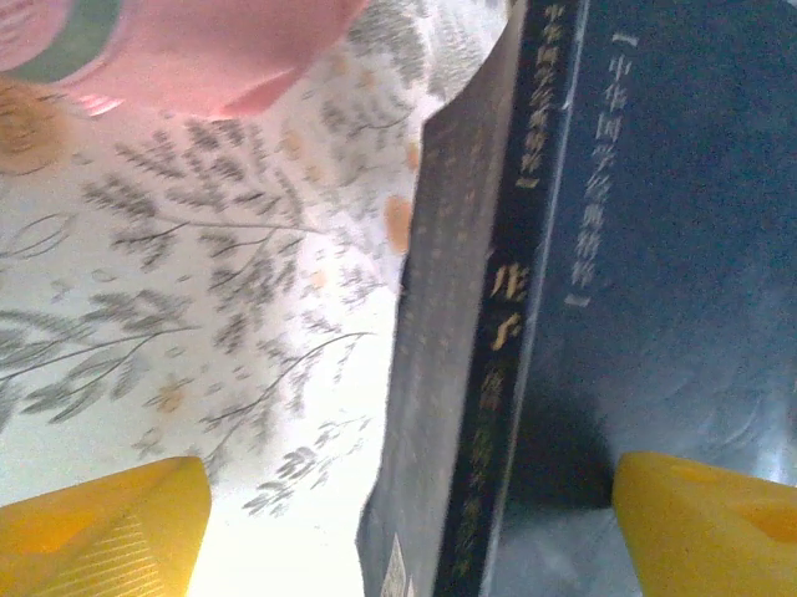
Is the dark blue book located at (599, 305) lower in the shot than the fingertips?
no

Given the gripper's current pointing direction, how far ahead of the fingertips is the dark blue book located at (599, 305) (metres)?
0.011 m

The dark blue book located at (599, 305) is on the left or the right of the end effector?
right

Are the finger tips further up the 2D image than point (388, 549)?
yes

